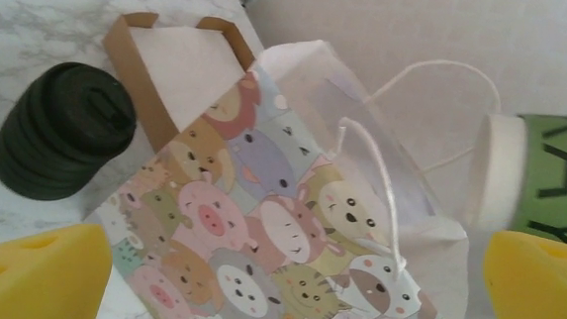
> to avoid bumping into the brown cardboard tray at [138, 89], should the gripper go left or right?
Right.
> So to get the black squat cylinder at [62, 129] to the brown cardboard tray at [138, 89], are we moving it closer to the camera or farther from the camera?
Farther.
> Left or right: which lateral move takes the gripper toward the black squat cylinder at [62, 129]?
Left.
